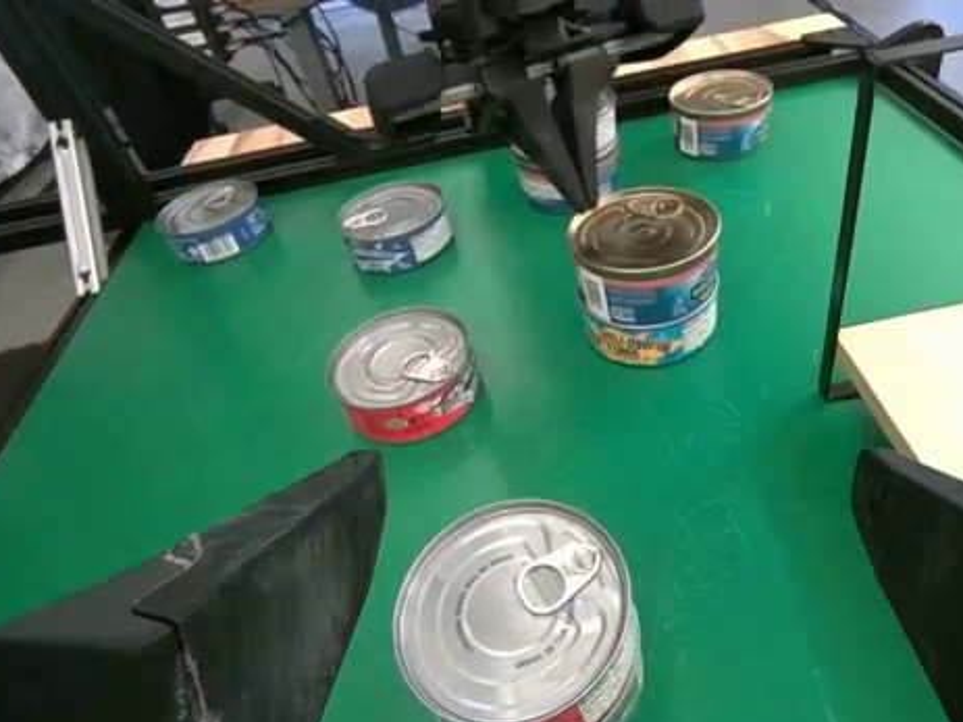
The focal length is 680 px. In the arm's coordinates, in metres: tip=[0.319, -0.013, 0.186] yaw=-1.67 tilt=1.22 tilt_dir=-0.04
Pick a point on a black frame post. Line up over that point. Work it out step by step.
Black frame post: pixel (847, 229)
Going straight down, the gripper lands: below the image
Offset right in the image ~ 0.102 m
Offset up in the image ~ 0.189 m
Image right, in the arm's axes = (cos(yaw), sin(yaw)) = (cos(-1.67), sin(-1.67)) = (-0.099, -0.995)
Image up, in the arm's axes = (-sin(yaw), cos(yaw)) = (0.995, -0.099)
Move = offset right * image right + offset up * image up = 0.102 * (-0.099, -0.995) + 0.189 * (0.995, -0.099) = (0.178, -0.120) m
New position = tip + move = (0.319, -0.013) + (0.178, -0.120) = (0.497, -0.133) m
Distance to move = sqrt(0.178**2 + (-0.120)**2) = 0.215 m
Lined up before the move (within 0.02 m)? 0.215 >= 0.02, so no
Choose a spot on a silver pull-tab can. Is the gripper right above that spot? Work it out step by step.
Silver pull-tab can: pixel (518, 610)
Going straight down, the gripper lands: below the image
Offset right in the image ~ -0.048 m
Offset up in the image ~ 0.054 m
Image right, in the arm's axes = (cos(yaw), sin(yaw)) = (cos(-1.67), sin(-1.67)) = (-0.099, -0.995)
Image up, in the arm's axes = (-sin(yaw), cos(yaw)) = (0.995, -0.099)
Move = offset right * image right + offset up * image up = -0.048 * (-0.099, -0.995) + 0.054 * (0.995, -0.099) = (0.058, 0.042) m
New position = tip + move = (0.319, -0.013) + (0.058, 0.042) = (0.377, 0.029) m
Distance to move = sqrt(0.058**2 + 0.042**2) = 0.072 m
Lined up (within 0.02 m)? 0.072 >= 0.02, so no
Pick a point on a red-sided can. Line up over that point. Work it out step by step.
Red-sided can: pixel (404, 373)
Going straight down, the gripper lands: below the image
Offset right in the image ~ -0.127 m
Offset up in the image ~ 0.220 m
Image right, in the arm's axes = (cos(yaw), sin(yaw)) = (cos(-1.67), sin(-1.67)) = (-0.099, -0.995)
Image up, in the arm's axes = (-sin(yaw), cos(yaw)) = (0.995, -0.099)
Move = offset right * image right + offset up * image up = -0.127 * (-0.099, -0.995) + 0.220 * (0.995, -0.099) = (0.231, 0.105) m
New position = tip + move = (0.319, -0.013) + (0.231, 0.105) = (0.550, 0.092) m
Distance to move = sqrt(0.231**2 + 0.105**2) = 0.254 m
Lined up before the move (within 0.02 m)? 0.254 >= 0.02, so no
